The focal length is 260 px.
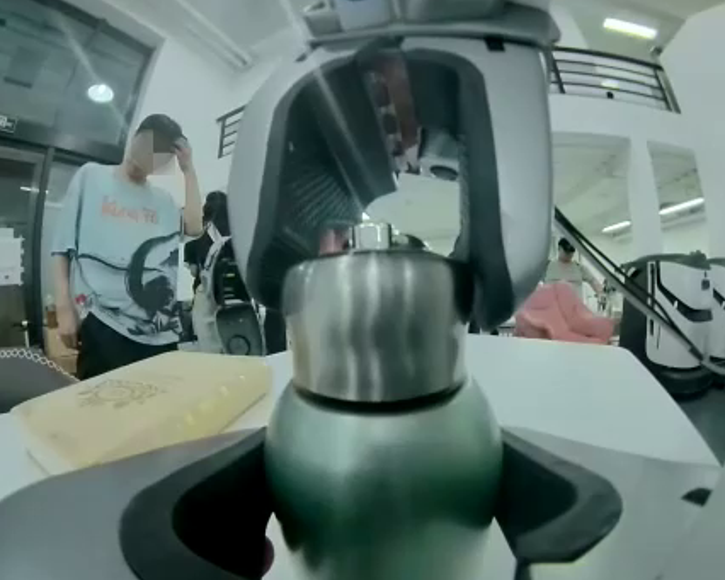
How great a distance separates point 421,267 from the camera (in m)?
0.06

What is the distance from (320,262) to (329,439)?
0.05 m

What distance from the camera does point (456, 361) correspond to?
0.227ft

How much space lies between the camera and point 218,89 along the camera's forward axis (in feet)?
10.42

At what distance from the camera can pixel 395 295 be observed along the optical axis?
60 mm

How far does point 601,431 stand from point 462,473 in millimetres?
196

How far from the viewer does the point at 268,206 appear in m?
0.07

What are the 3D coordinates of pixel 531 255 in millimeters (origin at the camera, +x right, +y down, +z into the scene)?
(33, -7, 44)

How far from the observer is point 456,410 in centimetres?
6.4

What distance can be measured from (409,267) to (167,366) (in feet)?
1.00

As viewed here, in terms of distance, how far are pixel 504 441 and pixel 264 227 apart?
0.329ft

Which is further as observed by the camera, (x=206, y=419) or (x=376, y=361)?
(x=206, y=419)

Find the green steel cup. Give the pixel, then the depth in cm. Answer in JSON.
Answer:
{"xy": [385, 454], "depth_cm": 5.6}

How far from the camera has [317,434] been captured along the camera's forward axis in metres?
0.06

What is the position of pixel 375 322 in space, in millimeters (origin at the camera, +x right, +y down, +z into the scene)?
(3, 8, 61)

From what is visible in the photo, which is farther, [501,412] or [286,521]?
[501,412]

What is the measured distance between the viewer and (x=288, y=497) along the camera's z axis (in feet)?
0.20

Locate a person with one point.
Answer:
(126, 259)

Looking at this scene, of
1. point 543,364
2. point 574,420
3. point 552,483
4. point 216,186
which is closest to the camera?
point 552,483
